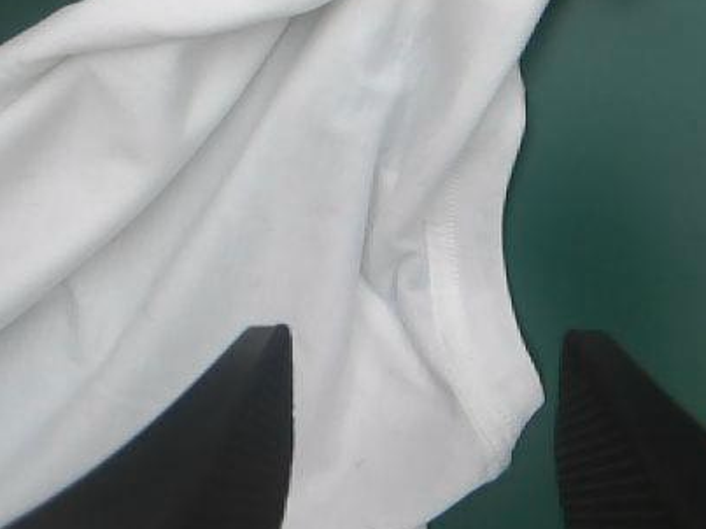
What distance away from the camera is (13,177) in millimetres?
294

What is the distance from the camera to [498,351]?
0.287 m

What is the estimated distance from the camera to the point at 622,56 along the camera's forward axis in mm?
270

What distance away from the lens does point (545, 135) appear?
279 mm

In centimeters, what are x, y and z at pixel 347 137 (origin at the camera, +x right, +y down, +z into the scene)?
(-0.2, -4.2, 28.4)

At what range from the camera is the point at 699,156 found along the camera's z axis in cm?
26.7

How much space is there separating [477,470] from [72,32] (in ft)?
0.617

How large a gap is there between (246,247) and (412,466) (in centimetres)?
9.2

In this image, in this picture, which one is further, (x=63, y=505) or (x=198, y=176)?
(x=198, y=176)

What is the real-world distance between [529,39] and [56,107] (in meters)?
0.150

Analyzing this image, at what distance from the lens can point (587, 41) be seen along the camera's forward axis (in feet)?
0.891

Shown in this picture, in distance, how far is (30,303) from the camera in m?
0.322

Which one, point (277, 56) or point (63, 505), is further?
point (277, 56)

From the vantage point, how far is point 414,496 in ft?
0.974

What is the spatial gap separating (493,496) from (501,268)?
0.247 ft

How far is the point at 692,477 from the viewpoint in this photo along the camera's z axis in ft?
0.271

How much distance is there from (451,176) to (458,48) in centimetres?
4.3

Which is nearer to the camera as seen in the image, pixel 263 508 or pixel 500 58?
pixel 263 508

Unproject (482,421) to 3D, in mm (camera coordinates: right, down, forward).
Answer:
(43, 51, 289)

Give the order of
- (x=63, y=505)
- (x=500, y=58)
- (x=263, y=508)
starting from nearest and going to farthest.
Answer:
(x=63, y=505)
(x=263, y=508)
(x=500, y=58)

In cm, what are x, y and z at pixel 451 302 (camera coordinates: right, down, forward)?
(3.3, 1.2, 28.8)

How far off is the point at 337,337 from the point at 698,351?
0.117 meters

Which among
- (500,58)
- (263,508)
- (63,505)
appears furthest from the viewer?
(500,58)
